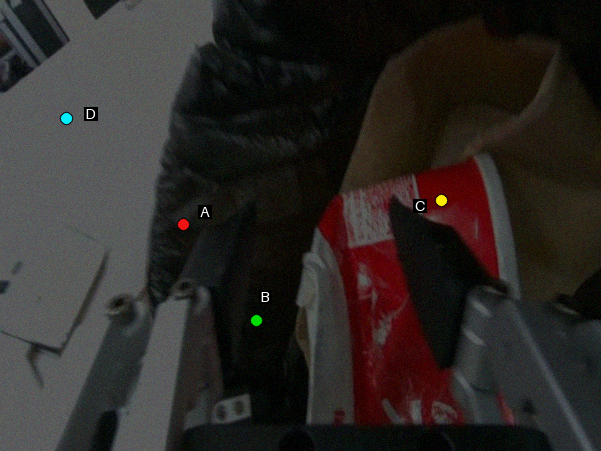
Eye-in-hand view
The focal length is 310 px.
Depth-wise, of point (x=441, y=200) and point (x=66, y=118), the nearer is point (x=441, y=200).
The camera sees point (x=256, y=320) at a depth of 0.196 meters.
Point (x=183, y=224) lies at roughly 0.160 meters from the camera.
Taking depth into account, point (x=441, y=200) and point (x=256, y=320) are 0.121 meters apart.
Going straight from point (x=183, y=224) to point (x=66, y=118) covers 0.593 meters.
